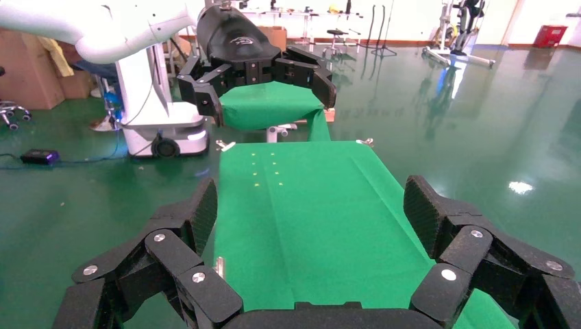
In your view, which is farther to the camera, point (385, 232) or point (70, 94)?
point (70, 94)

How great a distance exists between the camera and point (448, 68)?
376.5 cm

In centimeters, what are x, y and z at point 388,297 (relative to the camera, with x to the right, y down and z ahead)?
(19.2, 26.0, 59.7)

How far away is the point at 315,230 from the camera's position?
0.75 m

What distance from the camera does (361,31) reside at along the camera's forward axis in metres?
4.55

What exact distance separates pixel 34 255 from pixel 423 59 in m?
4.49

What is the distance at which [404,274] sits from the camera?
0.64 metres

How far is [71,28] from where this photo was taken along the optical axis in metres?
0.50

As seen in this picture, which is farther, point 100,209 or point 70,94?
point 70,94

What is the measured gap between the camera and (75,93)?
2654 mm

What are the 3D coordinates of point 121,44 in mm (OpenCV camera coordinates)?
(-296, -214, 512)

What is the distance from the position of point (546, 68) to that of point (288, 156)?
443.0 centimetres

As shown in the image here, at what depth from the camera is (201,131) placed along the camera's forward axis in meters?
1.97

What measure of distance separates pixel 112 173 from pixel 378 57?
3.67m

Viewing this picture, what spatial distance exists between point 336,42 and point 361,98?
212.9 centimetres

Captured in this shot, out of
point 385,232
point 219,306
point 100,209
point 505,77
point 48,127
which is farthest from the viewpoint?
point 505,77

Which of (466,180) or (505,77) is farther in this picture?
(505,77)

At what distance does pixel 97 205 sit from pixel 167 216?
1708mm

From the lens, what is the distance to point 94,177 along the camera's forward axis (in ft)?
5.63

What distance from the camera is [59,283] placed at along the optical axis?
1.15 m

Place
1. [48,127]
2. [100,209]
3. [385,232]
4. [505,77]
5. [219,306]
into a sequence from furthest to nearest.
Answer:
1. [505,77]
2. [48,127]
3. [100,209]
4. [385,232]
5. [219,306]

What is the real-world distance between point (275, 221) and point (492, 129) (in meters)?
2.39

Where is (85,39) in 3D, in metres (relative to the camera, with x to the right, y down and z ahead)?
(-0.355, -0.221, 0.509)
